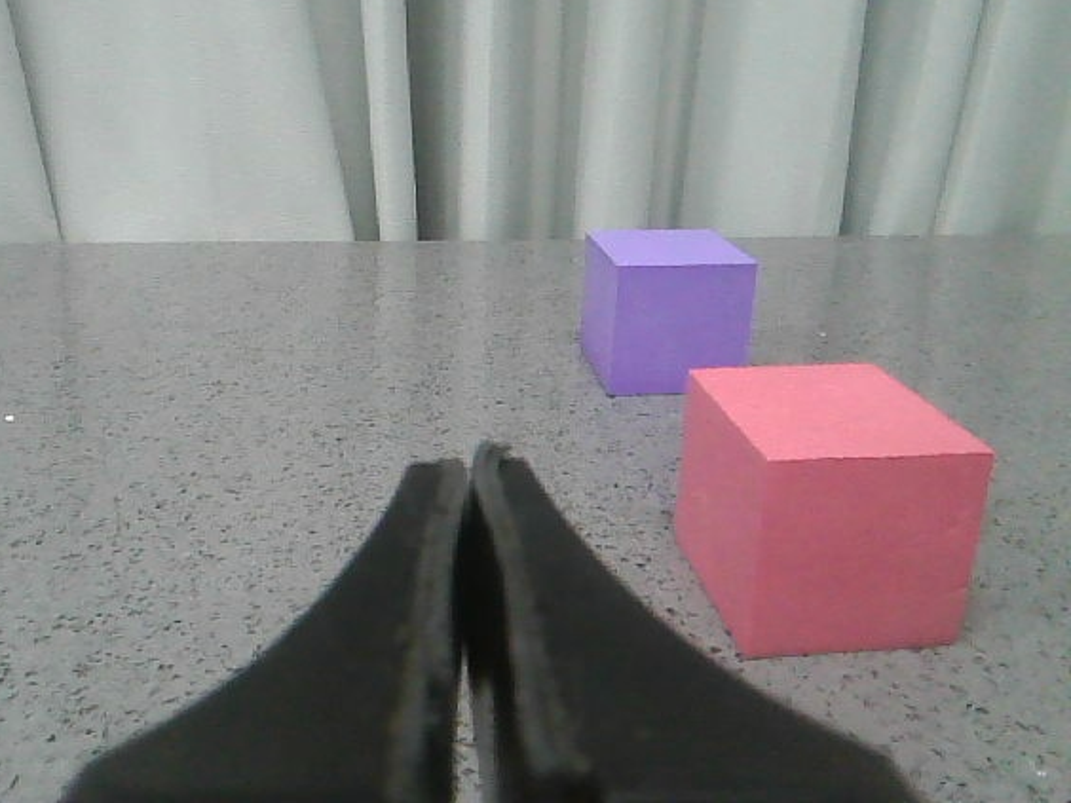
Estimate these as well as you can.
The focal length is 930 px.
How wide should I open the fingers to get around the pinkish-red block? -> Looks like 8.5 centimetres.
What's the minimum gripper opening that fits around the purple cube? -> Best guess: 7.7 centimetres.
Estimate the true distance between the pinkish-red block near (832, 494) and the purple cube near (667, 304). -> 16.6 centimetres
